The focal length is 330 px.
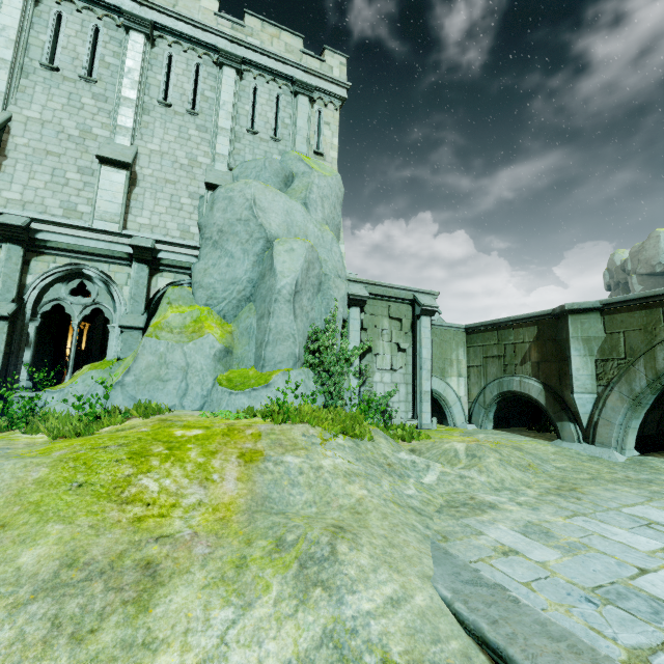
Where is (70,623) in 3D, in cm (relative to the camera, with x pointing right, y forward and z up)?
(-215, 272, -238)

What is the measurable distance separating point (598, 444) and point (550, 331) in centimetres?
409

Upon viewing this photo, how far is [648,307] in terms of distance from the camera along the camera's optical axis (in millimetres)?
9844

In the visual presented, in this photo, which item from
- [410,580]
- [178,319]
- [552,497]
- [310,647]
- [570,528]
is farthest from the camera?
[178,319]

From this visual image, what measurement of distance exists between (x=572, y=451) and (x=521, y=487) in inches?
216

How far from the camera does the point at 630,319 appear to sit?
1024cm

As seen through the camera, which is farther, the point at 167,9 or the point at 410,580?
the point at 167,9

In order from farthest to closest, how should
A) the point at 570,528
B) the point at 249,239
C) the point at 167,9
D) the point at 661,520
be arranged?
the point at 167,9
the point at 249,239
the point at 661,520
the point at 570,528

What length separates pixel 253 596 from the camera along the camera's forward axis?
10.2 feet

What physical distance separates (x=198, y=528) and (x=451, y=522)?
3627mm

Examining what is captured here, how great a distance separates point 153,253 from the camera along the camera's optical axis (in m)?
11.0

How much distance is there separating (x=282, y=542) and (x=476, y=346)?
14124 millimetres

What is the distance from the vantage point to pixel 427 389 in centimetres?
1423

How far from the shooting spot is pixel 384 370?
13914 millimetres

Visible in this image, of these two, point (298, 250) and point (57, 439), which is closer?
point (57, 439)

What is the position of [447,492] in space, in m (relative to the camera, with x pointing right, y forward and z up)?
(2.25, 6.45, -3.11)

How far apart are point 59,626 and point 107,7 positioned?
17607 millimetres

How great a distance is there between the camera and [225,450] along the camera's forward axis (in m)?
5.39

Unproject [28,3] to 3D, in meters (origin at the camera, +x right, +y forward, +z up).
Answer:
(-9.91, 10.84, 10.73)

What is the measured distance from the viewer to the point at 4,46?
33.9 feet

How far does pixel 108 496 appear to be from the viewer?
411cm

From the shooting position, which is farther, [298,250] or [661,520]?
[298,250]

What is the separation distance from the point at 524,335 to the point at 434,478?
360 inches
